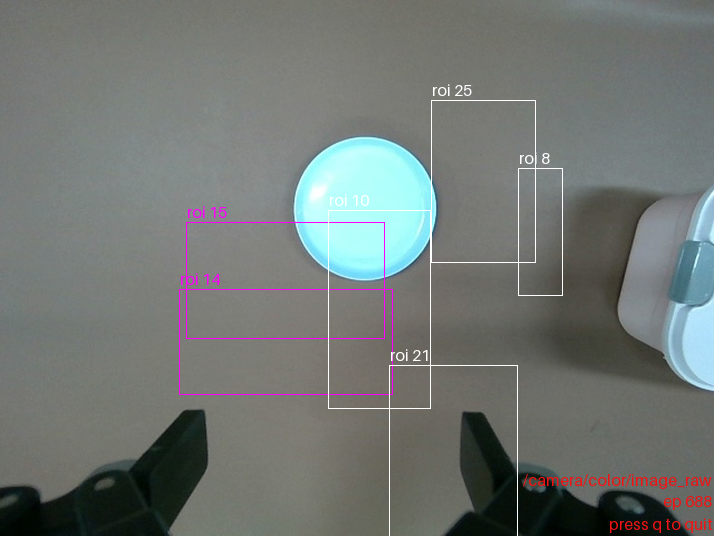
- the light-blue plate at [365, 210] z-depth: 22.8 inches.
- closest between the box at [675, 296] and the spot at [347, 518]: The box at [675, 296].
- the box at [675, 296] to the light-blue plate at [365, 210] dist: 14.3 inches.
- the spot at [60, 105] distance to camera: 22.1 inches.
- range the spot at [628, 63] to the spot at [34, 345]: 35.1 inches.
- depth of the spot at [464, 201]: 22.9 inches.
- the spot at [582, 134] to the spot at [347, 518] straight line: 25.0 inches.
